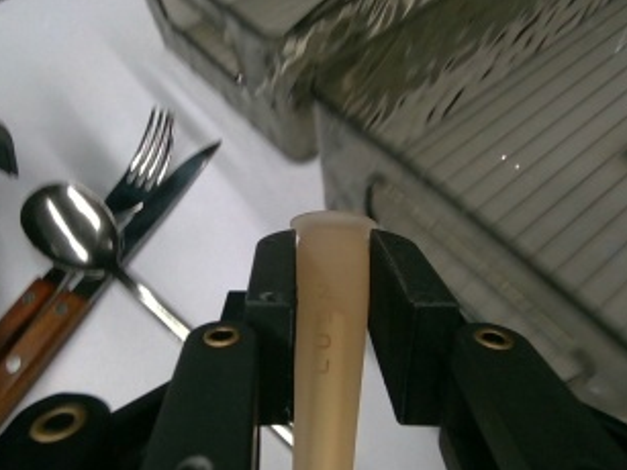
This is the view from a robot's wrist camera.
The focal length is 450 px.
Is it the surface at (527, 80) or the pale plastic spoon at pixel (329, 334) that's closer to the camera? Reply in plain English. Comparing how far the surface at (527, 80) and the pale plastic spoon at pixel (329, 334) are from the camera, the nearer is the pale plastic spoon at pixel (329, 334).
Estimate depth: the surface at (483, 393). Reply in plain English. The z-distance from the camera to the surface at (483, 393) is 5.7 cm.
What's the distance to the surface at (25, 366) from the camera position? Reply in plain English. The estimated depth of the surface at (25, 366) from the camera is 17.7 cm.
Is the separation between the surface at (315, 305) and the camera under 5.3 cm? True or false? False
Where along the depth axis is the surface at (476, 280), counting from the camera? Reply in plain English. Relative to the camera, the surface at (476, 280) sits at a depth of 13.5 cm.
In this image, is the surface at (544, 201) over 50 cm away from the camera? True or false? False
